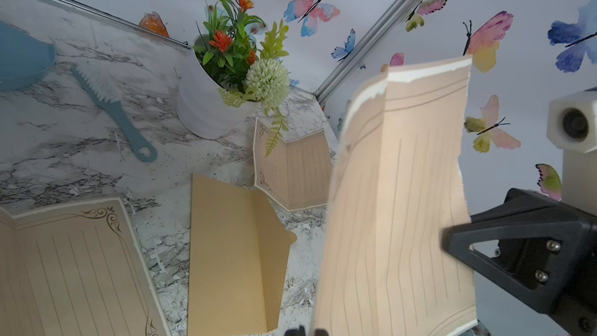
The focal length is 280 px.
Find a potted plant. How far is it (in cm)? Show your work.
Position in the image: (236, 78)
Edge pixels: (185, 61), (288, 75)
Apparent size = sqrt((288 - 185)^2 + (75 - 61)^2) = 104 px
True size: about 15.2 cm
Distance = focal length * true size / apparent size = 280 * 15.2 / 104 = 40.9 cm
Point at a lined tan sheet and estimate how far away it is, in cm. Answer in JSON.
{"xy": [47, 324], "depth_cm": 25.4}
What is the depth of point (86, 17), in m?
0.46
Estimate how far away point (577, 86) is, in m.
0.56
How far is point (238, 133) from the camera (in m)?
0.57
